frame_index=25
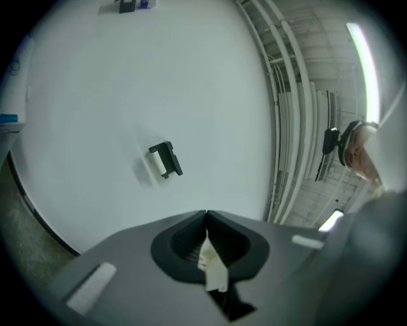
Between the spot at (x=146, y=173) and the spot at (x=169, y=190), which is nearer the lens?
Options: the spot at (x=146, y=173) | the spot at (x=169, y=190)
the spot at (x=146, y=173)
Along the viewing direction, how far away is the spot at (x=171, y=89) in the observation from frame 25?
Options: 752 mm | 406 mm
406 mm
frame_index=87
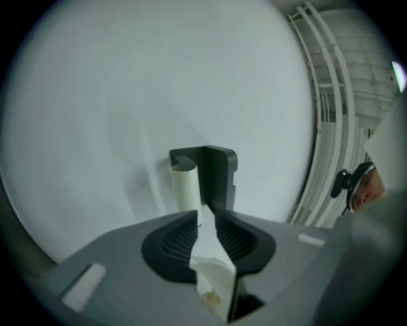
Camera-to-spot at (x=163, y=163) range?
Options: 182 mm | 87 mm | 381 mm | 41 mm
182 mm
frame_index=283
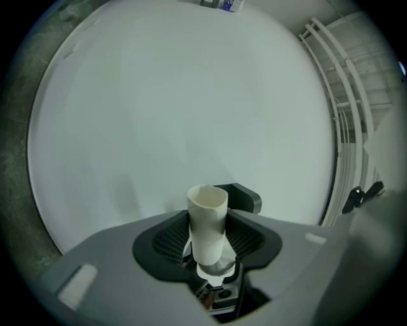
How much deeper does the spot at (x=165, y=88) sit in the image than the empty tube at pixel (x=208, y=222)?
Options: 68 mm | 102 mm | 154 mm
102 mm
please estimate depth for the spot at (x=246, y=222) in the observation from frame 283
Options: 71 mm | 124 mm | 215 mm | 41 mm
71 mm
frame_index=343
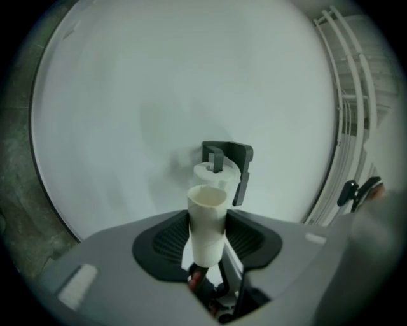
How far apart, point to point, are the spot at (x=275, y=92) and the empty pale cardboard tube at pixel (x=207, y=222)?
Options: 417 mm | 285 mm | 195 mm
417 mm
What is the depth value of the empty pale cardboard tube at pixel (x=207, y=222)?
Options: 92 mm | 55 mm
92 mm
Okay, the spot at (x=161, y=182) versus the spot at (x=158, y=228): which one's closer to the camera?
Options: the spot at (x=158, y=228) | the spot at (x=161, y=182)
the spot at (x=158, y=228)
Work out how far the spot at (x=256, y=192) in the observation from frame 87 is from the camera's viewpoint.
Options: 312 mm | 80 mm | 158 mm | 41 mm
312 mm
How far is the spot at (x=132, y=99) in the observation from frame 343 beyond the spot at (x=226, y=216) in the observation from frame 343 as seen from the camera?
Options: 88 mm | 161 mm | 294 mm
88 mm
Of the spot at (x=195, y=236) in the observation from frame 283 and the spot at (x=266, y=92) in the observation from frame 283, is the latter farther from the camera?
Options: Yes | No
Yes
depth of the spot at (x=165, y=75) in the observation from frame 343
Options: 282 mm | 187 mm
187 mm
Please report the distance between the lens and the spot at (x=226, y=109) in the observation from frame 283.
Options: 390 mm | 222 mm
222 mm
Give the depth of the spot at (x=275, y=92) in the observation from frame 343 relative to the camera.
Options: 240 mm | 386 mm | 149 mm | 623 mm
240 mm
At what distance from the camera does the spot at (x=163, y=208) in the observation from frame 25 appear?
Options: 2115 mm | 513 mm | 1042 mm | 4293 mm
513 mm
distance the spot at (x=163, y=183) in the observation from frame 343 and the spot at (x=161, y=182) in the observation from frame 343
7 mm
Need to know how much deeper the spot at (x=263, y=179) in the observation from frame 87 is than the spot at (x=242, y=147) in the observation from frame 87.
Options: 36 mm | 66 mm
66 mm
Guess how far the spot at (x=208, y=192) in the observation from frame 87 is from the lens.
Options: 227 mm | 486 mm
227 mm
